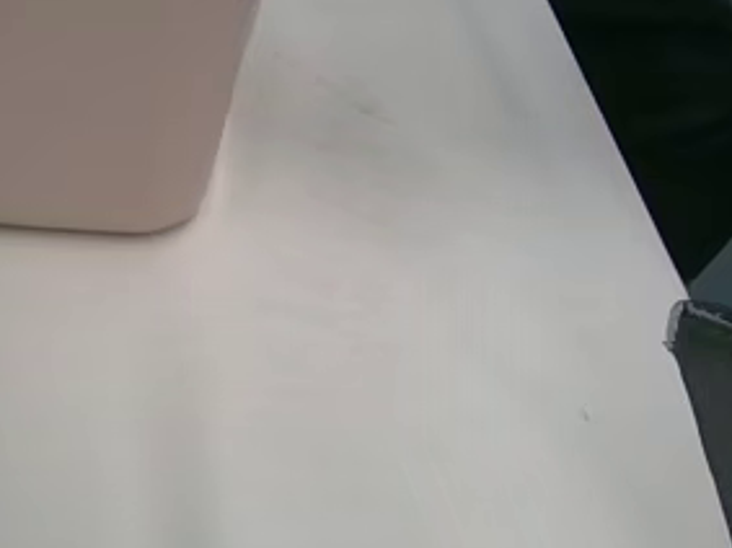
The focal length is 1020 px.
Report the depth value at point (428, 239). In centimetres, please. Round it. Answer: approx. 35 cm
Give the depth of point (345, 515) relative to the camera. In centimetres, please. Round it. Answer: approx. 27 cm
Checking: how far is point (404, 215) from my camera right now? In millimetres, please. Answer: approx. 355 mm
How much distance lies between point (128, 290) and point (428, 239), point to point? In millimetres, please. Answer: approx. 103 mm
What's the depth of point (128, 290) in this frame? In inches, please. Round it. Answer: approx. 12 in
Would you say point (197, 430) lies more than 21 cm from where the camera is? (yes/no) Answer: yes
